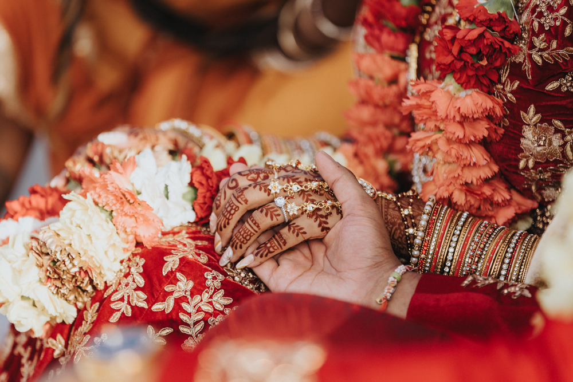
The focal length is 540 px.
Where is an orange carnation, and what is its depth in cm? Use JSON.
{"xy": [124, 203], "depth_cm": 40.7}
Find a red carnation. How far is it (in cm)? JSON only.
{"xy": [472, 56], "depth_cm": 41.9}
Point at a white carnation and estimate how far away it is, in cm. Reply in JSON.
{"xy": [90, 236], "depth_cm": 39.4}
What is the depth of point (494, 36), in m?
0.405
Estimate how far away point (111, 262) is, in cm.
40.3
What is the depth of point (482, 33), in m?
0.405
